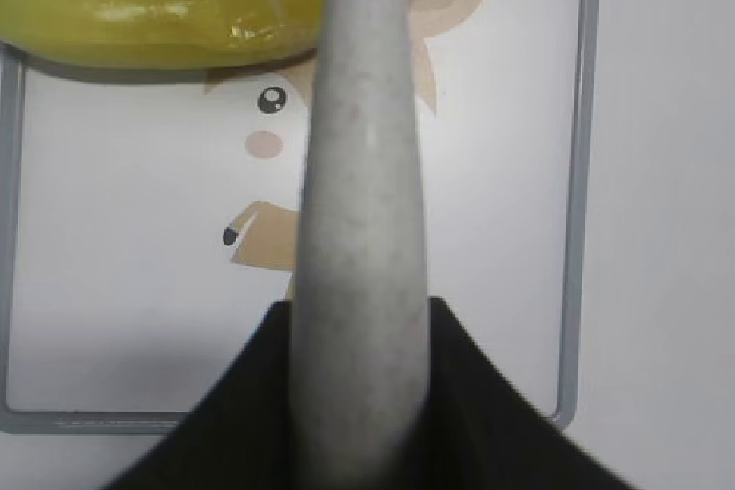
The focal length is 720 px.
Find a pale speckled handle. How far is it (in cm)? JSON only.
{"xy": [358, 364], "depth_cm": 8.4}
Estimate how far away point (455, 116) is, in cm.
27.5
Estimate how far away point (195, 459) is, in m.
0.075
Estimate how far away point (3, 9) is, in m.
0.226
